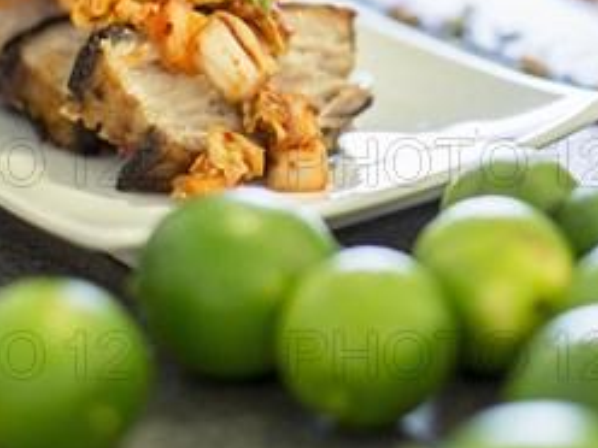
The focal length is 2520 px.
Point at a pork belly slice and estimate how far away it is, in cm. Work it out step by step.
Position in the image: (191, 99)
Endpoints: (71, 114), (350, 66)
Size in the image = √((350 - 71)² + (114 - 66)²) = 283 px
True size ≈ 7.2 cm
Depth = focal length · true size / size in the image = 2520 · 7.2 / 283 = 64.1 cm
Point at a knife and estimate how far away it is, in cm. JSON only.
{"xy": [502, 20], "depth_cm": 76.3}
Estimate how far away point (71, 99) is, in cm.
64.8
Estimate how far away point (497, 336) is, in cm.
54.1
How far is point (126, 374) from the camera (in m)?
0.521
